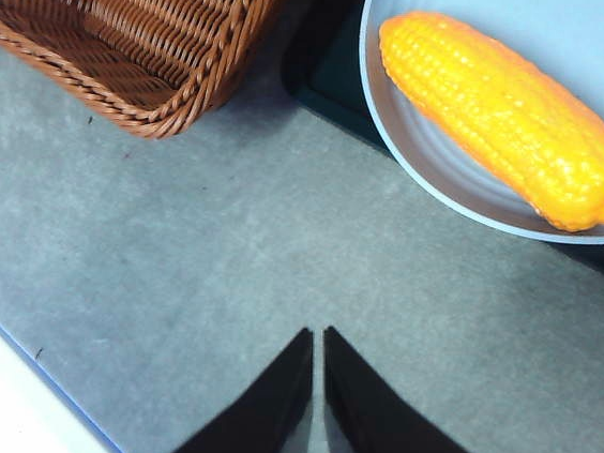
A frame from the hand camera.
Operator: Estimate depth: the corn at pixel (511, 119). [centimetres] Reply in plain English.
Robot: Measured from the camera, the corn at pixel (511, 119) is 19.6 cm away.
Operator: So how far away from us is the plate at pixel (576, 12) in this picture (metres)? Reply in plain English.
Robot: The depth of the plate at pixel (576, 12) is 0.232 m.
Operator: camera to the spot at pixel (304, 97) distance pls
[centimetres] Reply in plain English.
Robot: The spot at pixel (304, 97) has a depth from the camera of 27.9 cm.
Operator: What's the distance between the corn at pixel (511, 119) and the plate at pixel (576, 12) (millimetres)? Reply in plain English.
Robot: Between the corn at pixel (511, 119) and the plate at pixel (576, 12), the distance is 85 mm.
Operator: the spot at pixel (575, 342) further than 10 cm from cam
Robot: Yes
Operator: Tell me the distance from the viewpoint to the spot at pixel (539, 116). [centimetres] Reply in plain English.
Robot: The spot at pixel (539, 116) appears at a camera distance of 19.2 cm.
